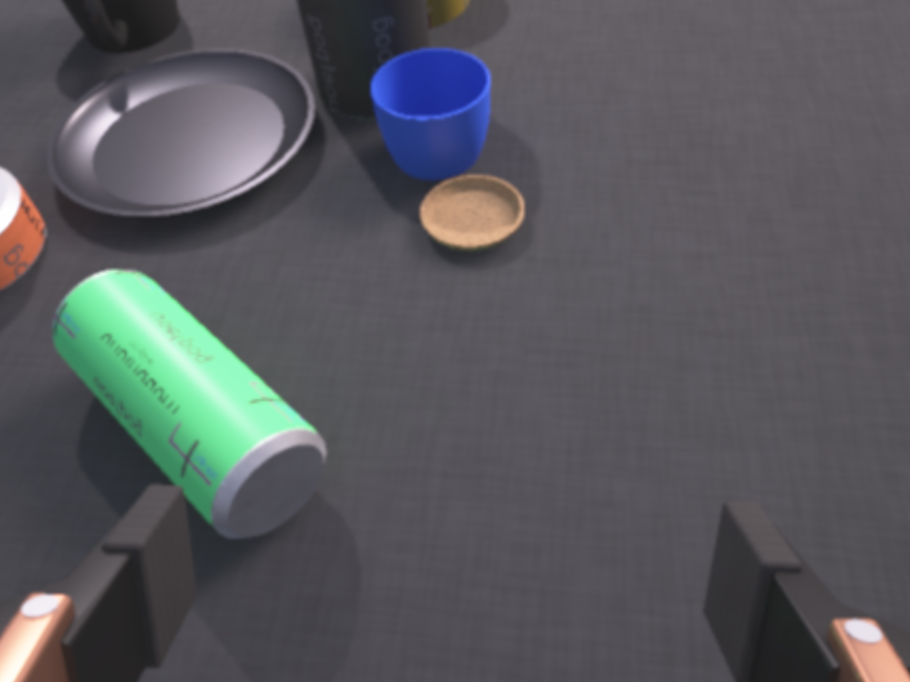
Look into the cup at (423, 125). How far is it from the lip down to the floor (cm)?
4.0 cm
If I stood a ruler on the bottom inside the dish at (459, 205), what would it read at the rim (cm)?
0.7 cm
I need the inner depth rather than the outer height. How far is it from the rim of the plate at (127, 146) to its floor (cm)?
1.1 cm
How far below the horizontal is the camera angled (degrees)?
51 degrees
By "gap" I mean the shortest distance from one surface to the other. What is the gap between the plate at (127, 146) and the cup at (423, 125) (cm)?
4.4 cm
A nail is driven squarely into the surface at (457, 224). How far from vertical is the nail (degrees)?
0 degrees
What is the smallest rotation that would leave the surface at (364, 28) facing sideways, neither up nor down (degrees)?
0 degrees
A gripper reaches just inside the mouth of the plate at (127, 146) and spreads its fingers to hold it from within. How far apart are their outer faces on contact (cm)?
15.5 cm
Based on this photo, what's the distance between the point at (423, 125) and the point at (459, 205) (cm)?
4.6 cm
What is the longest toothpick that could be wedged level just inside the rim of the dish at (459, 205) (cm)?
5.2 cm
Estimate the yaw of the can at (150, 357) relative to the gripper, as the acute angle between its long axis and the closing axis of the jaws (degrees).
44 degrees
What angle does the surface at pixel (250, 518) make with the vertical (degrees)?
0 degrees
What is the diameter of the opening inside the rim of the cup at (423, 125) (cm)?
6.2 cm
